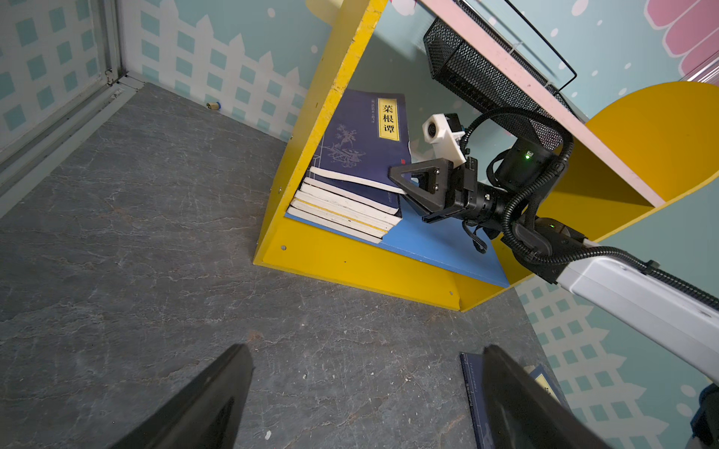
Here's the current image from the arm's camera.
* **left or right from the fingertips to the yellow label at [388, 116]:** right
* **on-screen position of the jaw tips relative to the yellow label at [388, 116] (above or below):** below
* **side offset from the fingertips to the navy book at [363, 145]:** right 4 millimetres
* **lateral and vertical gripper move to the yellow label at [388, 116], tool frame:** right 43 millimetres / up 43 millimetres
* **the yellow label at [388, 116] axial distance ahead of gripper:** 359 millimetres
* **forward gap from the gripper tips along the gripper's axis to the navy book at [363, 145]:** 289 millimetres
